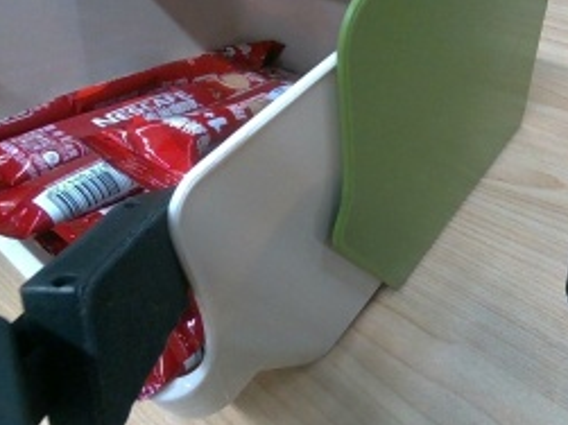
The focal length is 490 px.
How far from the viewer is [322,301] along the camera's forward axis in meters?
0.158

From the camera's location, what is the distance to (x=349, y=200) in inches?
4.90

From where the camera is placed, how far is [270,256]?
10.8 centimetres

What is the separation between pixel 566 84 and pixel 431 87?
0.168 metres

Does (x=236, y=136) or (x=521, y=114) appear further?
(x=521, y=114)

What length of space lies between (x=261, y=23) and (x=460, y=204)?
126 mm

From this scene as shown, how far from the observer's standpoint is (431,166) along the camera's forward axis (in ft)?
0.538

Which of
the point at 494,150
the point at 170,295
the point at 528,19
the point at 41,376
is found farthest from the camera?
the point at 494,150

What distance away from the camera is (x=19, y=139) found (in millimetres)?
173

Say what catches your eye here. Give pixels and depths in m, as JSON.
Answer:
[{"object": "sachets", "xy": [80, 175], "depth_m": 0.154}, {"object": "white wall", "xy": [268, 220], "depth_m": 0.100}]

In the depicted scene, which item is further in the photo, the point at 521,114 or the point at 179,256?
the point at 521,114

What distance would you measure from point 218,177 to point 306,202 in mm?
28

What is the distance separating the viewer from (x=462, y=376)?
16.9cm

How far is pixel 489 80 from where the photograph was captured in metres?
0.175

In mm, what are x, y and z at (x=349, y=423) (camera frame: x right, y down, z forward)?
(23, 72, 168)

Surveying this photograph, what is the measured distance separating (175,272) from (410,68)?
0.079 metres

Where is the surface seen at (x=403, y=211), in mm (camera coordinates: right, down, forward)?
(40, 0, 162)

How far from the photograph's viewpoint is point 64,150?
16.6 centimetres
